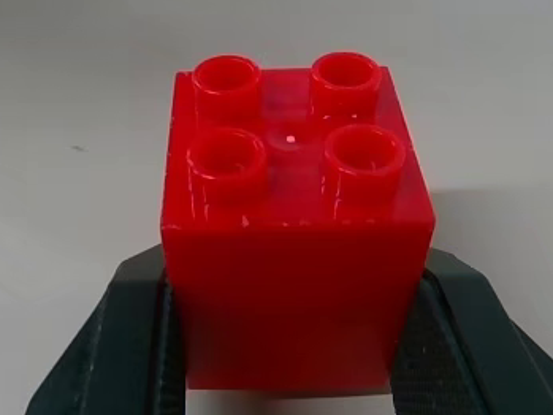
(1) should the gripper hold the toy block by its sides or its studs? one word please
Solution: sides
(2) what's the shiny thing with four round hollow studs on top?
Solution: it's a red toy building block.
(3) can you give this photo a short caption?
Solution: red toy block between dark gripper fingers
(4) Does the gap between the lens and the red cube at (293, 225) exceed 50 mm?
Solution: Yes
